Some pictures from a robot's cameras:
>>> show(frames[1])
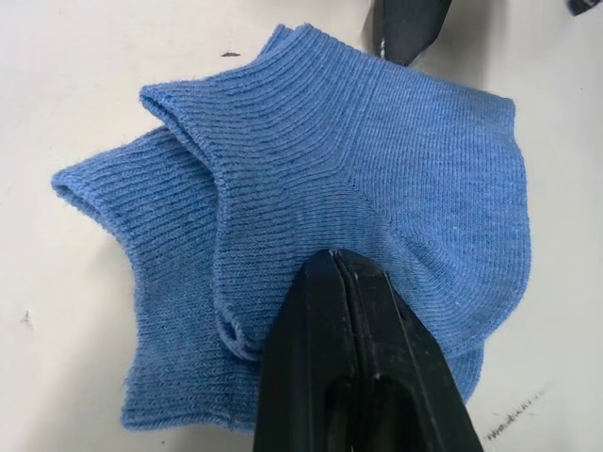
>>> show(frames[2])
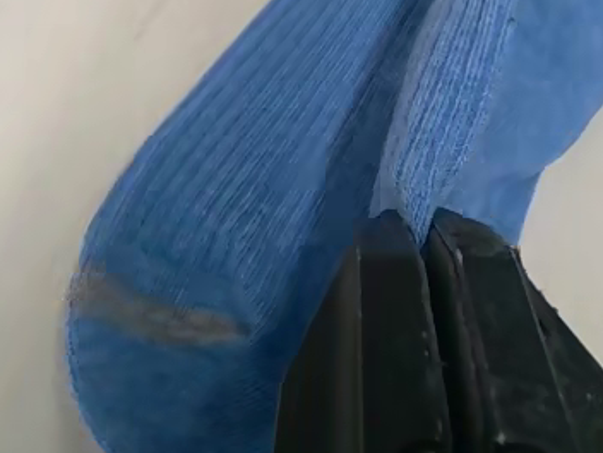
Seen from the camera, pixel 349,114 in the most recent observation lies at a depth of 137 mm.
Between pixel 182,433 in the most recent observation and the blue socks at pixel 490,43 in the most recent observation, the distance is 81 mm.
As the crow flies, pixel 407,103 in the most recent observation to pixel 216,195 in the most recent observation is 40 mm.
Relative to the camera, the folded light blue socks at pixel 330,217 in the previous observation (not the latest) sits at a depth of 95 mm.
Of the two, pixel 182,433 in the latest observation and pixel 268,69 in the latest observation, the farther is pixel 268,69 in the latest observation.
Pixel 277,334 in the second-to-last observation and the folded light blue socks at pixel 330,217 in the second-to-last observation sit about 37 mm from each other.
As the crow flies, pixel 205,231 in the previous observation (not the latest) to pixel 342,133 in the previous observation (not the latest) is 52 mm.
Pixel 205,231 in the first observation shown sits 80 mm from the camera.
